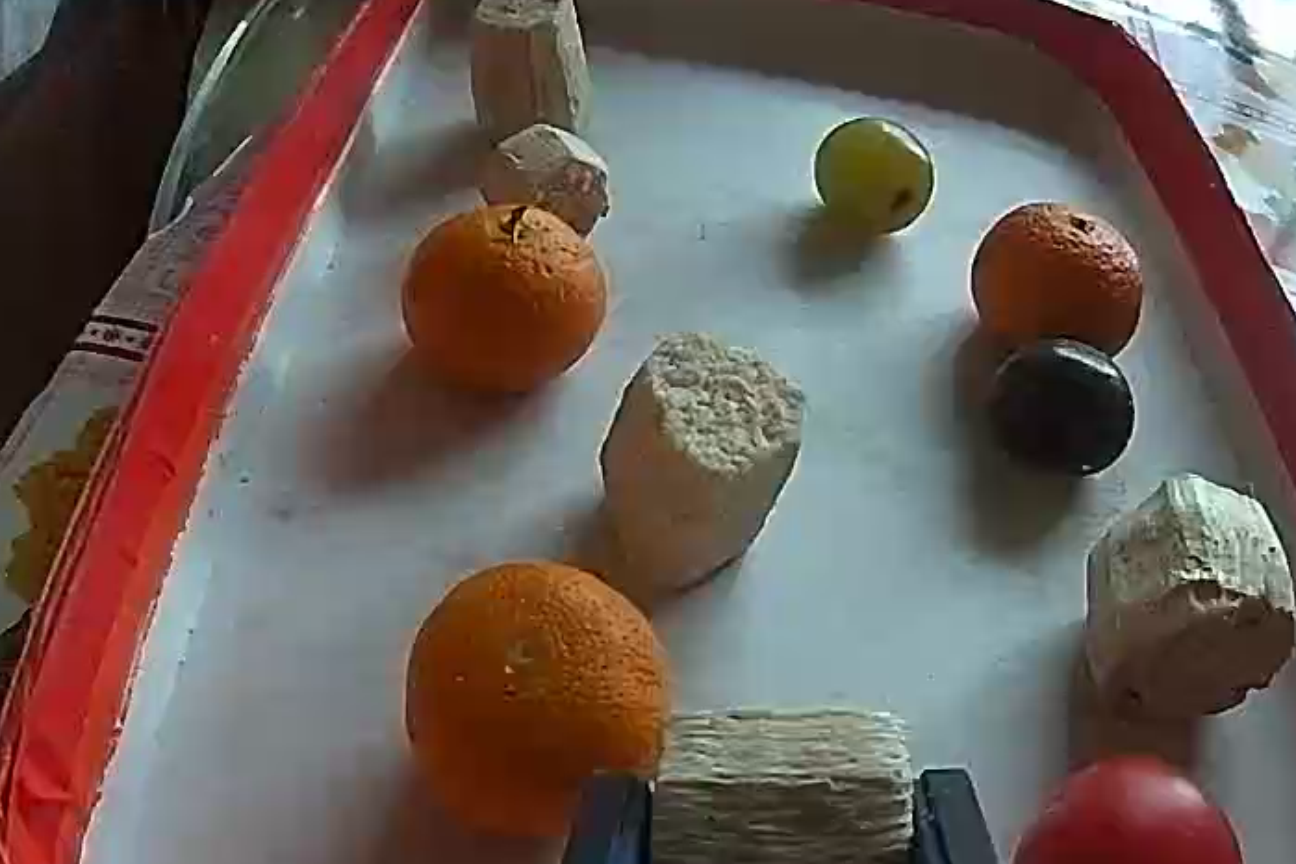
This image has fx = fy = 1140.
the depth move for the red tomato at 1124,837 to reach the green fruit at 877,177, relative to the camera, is farther
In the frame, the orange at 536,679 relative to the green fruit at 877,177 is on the left.
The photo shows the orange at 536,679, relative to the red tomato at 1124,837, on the left.
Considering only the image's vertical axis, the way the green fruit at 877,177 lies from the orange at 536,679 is up.
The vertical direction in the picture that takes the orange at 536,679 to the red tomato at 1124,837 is down.
